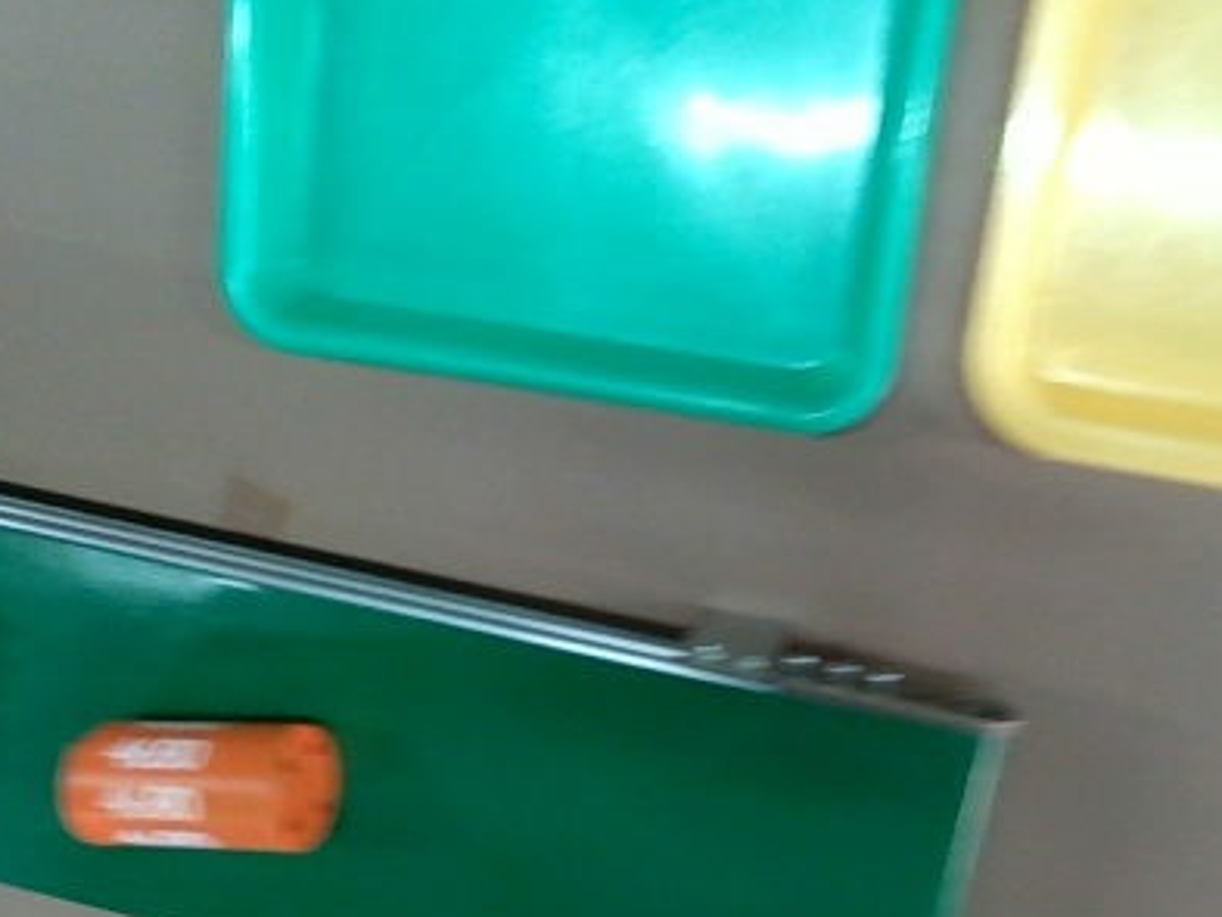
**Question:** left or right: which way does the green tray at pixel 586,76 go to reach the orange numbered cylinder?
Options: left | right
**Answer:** left

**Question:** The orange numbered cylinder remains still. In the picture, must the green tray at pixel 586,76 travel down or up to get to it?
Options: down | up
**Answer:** down

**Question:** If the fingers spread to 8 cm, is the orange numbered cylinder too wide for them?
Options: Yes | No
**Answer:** No

